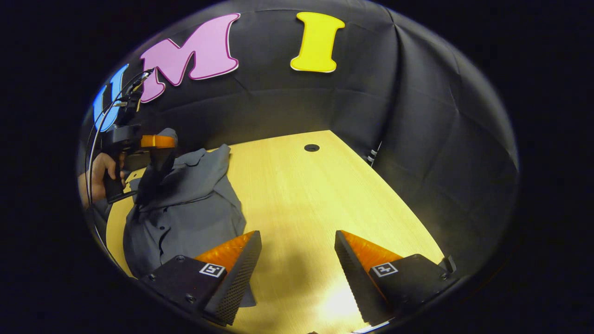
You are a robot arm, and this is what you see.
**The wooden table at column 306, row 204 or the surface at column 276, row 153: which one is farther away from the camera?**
the surface at column 276, row 153

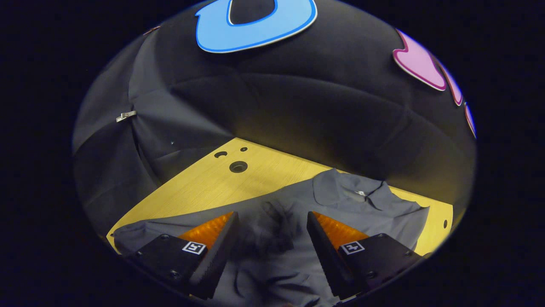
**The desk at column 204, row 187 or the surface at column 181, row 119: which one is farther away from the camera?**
the surface at column 181, row 119

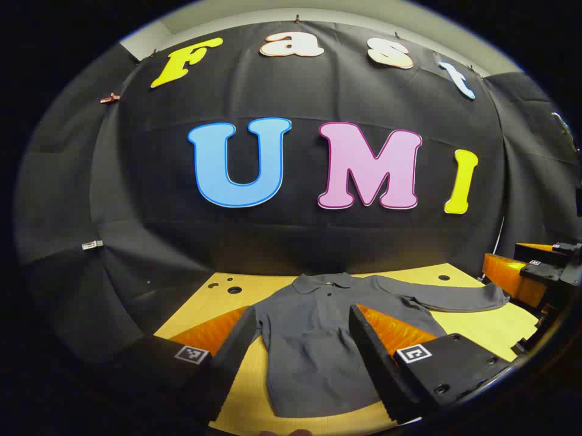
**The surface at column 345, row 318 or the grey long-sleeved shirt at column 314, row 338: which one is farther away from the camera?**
the surface at column 345, row 318

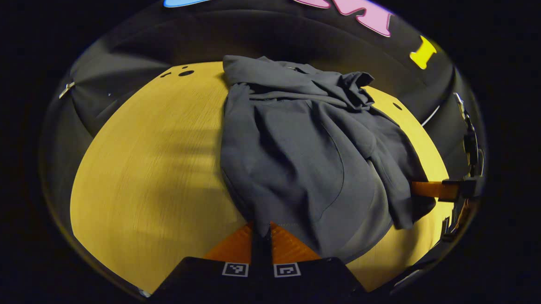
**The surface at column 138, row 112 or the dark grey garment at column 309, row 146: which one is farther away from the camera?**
the surface at column 138, row 112

